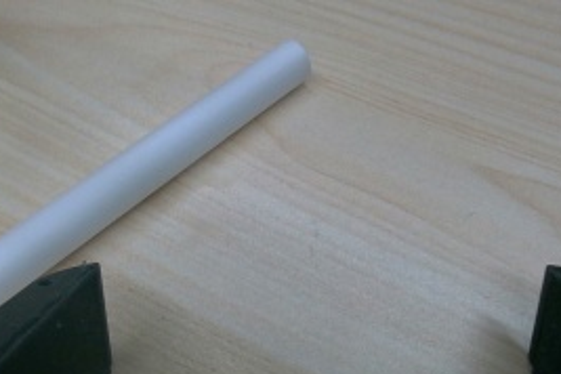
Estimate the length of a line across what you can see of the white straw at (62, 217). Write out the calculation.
True span ≈ 1.2 cm
Edges: (52, 203), (81, 244)
Span in pixels = √((81 − 52)² + (244 − 203)²) = 50 px
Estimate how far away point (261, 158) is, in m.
0.123
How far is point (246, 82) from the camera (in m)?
0.123
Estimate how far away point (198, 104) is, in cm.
12.1
